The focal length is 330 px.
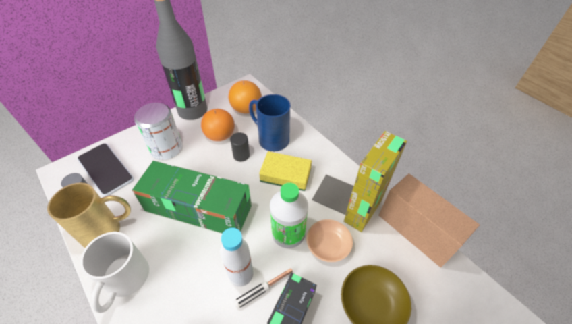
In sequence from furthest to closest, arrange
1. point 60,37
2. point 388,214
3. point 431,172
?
point 431,172 > point 60,37 > point 388,214

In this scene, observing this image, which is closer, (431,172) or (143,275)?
(143,275)

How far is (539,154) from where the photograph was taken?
189.1cm

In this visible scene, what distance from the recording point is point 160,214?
0.65m

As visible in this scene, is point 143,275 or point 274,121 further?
point 274,121

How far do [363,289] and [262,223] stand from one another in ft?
0.71

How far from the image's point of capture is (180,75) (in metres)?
0.72

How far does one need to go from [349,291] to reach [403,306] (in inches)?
3.47

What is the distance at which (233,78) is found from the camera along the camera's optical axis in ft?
7.58

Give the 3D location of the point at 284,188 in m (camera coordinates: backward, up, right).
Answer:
(-0.525, -0.042, -0.003)

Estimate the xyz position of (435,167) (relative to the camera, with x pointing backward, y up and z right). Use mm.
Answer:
(-1828, -28, 824)

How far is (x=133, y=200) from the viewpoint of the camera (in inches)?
26.65

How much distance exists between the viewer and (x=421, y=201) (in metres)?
0.57

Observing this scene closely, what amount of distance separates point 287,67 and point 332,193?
1.87 meters

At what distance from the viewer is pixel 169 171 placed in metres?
0.63

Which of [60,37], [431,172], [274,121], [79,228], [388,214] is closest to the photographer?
[79,228]

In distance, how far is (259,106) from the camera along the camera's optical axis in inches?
28.46

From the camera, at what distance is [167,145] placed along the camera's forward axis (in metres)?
0.71

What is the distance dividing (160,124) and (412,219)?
1.680 feet

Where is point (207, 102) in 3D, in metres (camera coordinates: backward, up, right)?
(-0.870, 0.157, -0.206)

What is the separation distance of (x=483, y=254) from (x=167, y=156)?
57.45 inches

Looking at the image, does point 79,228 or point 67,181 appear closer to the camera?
point 79,228

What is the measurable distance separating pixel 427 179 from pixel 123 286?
1.61 m
